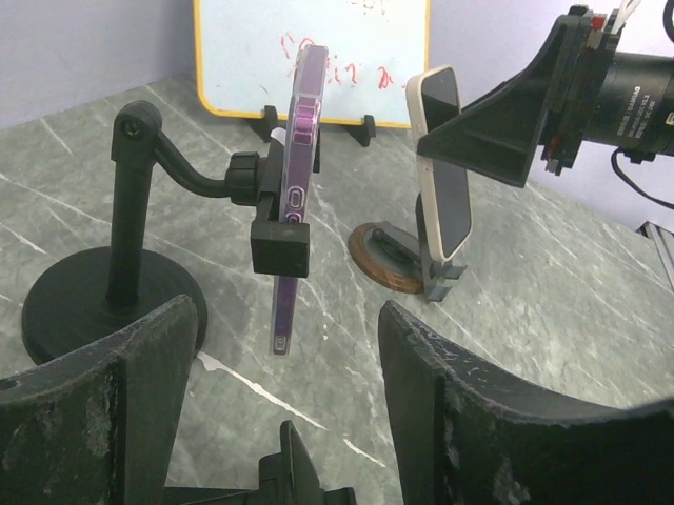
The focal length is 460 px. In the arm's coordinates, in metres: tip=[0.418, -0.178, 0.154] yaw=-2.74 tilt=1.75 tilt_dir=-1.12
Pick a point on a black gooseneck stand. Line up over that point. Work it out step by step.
Black gooseneck stand: at (117, 305)
Where the gripper would land: (215, 491)
Gap right in the picture ≈ -0.080 m
Gap up in the picture ≈ 0.093 m
Picture right, in the arm's axes = (cos(yaw), sin(yaw)) = (cos(-2.74), sin(-2.74)) = (-0.920, -0.391)
Picture up, in the arm's axes = (-sin(yaw), cos(yaw)) = (0.391, -0.920)
Move = gap right * picture right + gap up * picture up = -0.080 * (-0.920, -0.391) + 0.093 * (0.391, -0.920) = (0.110, -0.054) m
Target = tip + move = (0.418, -0.178) + (0.110, -0.054) = (0.528, -0.232) m
Length of the move = sqrt(0.110^2 + (-0.054)^2) = 0.123 m
Already lined up (within 0.02 m)? 0.123 >= 0.02, so no
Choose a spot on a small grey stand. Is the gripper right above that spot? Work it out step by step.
Small grey stand: at (433, 279)
Where the gripper would land: (215, 491)
Gap right in the picture ≈ 0.161 m
Gap up in the picture ≈ 0.191 m
Picture right, in the arm's axes = (cos(yaw), sin(yaw)) = (cos(-2.74), sin(-2.74)) = (-0.920, -0.391)
Picture up, in the arm's axes = (-sin(yaw), cos(yaw)) = (0.391, -0.920)
Move = gap right * picture right + gap up * picture up = 0.161 * (-0.920, -0.391) + 0.191 * (0.391, -0.920) = (-0.073, -0.239) m
Target = tip + move = (0.418, -0.178) + (-0.073, -0.239) = (0.345, -0.417) m
Length of the move = sqrt((-0.073)^2 + (-0.239)^2) = 0.250 m
Lined up (within 0.02 m)? 0.250 >= 0.02, so no
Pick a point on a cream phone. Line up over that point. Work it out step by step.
Cream phone: at (444, 179)
Where the gripper would land: (215, 491)
Gap right in the picture ≈ 0.134 m
Gap up in the picture ≈ 0.216 m
Picture right, in the arm's axes = (cos(yaw), sin(yaw)) = (cos(-2.74), sin(-2.74)) = (-0.920, -0.391)
Picture up, in the arm's axes = (-sin(yaw), cos(yaw)) = (0.391, -0.920)
Move = gap right * picture right + gap up * picture up = 0.134 * (-0.920, -0.391) + 0.216 * (0.391, -0.920) = (-0.039, -0.251) m
Target = tip + move = (0.418, -0.178) + (-0.039, -0.251) = (0.379, -0.429) m
Length of the move = sqrt((-0.039)^2 + (-0.251)^2) = 0.254 m
Already lined up (within 0.02 m)? 0.254 >= 0.02, so no
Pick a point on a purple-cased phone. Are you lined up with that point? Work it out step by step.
Purple-cased phone: at (296, 158)
Where the gripper would land: (215, 491)
Gap right in the picture ≈ -0.007 m (as if seen from straight overhead; perspective puts the point's pixel right of the landing spot)
Gap up in the picture ≈ 0.041 m
Picture right, in the arm's axes = (cos(yaw), sin(yaw)) = (cos(-2.74), sin(-2.74)) = (-0.920, -0.391)
Picture up, in the arm's axes = (-sin(yaw), cos(yaw)) = (0.391, -0.920)
Move = gap right * picture right + gap up * picture up = -0.007 * (-0.920, -0.391) + 0.041 * (0.391, -0.920) = (0.022, -0.035) m
Target = tip + move = (0.418, -0.178) + (0.022, -0.035) = (0.440, -0.213) m
Length of the move = sqrt(0.022^2 + (-0.035)^2) = 0.041 m
Lined up (within 0.02 m)? 0.041 >= 0.02, so no
